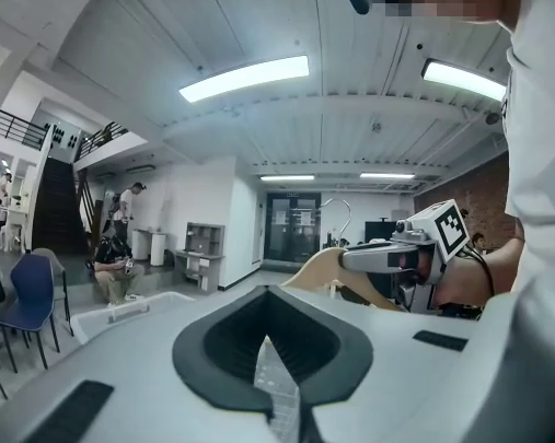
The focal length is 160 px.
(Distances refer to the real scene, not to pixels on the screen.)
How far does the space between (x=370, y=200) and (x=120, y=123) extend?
618.6 centimetres

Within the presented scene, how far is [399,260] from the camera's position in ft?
0.64

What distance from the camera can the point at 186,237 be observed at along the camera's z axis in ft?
10.66

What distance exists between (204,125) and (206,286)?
279.6 cm

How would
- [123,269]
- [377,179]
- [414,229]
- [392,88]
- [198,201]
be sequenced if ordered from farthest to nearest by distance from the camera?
[377,179] → [198,201] → [123,269] → [392,88] → [414,229]

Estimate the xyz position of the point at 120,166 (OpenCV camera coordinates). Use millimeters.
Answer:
(-4792, -1561, 3621)

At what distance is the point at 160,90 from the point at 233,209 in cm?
249.5

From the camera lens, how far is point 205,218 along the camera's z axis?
3.31 metres

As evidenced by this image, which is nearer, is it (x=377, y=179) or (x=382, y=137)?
(x=382, y=137)

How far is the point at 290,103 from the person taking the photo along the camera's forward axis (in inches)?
69.33

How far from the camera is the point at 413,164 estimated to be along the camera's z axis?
10.525ft

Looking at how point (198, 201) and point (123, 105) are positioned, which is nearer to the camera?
point (123, 105)

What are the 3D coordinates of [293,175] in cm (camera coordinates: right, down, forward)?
(35.6, -96.8, 339.6)

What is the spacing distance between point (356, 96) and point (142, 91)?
2.79 meters

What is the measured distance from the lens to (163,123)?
2.10 meters

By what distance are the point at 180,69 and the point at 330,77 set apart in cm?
167.6

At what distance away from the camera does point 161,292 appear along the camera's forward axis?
8.129 ft

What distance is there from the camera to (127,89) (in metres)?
1.23

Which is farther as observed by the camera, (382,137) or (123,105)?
(382,137)

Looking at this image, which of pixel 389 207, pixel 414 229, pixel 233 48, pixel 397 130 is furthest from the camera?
pixel 389 207

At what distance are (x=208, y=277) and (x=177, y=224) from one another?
4.892 ft

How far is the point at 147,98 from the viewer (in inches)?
58.95

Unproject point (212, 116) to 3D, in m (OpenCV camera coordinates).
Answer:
(-0.910, -1.490, 1.954)
